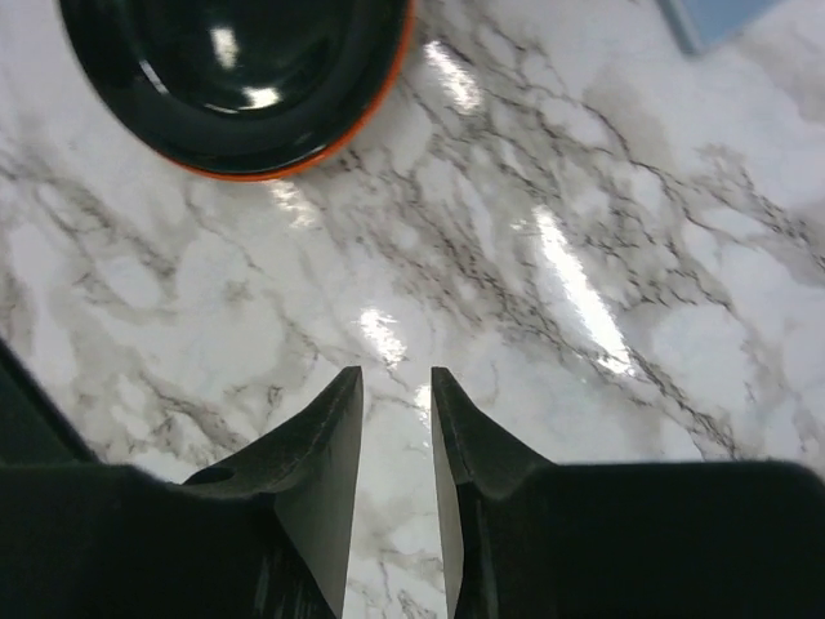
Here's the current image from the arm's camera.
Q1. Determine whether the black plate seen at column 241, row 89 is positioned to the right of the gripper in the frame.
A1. nope

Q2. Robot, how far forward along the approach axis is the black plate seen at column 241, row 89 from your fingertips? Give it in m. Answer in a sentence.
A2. Projected onto the approach axis, the distance from the fingertips to the black plate seen at column 241, row 89 comes to 0.139 metres.

